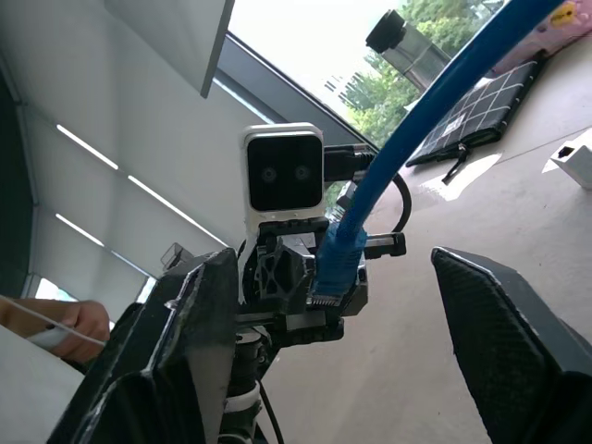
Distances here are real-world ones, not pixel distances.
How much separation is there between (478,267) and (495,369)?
0.021 metres

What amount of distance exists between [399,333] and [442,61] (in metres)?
0.467

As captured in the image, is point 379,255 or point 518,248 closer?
point 379,255

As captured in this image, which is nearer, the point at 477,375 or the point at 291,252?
the point at 477,375

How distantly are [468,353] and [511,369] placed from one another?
0.68 inches

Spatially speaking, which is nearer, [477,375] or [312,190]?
[477,375]

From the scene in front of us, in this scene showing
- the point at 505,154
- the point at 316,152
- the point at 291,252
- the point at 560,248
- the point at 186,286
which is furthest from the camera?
the point at 505,154

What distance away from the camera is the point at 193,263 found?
3.22 inches

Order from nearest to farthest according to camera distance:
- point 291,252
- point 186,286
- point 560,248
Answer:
point 186,286, point 291,252, point 560,248

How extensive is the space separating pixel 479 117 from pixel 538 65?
91 millimetres

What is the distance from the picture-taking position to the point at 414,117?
7.3cm

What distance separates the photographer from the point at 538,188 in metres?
0.320

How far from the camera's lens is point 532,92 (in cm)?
45.7

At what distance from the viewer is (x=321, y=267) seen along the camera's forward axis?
11.5cm

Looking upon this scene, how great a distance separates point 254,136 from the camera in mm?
197

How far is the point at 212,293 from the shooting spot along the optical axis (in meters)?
0.079

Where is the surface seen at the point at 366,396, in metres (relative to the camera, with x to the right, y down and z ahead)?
(0.070, 0.164, 0.345)

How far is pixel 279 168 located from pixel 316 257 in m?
0.094

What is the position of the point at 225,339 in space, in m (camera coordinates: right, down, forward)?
(-0.016, 0.028, 0.087)

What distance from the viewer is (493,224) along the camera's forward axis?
0.345m

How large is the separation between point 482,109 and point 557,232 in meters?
0.270

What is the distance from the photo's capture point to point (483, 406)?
7.7cm

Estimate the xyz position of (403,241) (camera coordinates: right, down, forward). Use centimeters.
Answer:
(5.6, 1.0, 18.6)
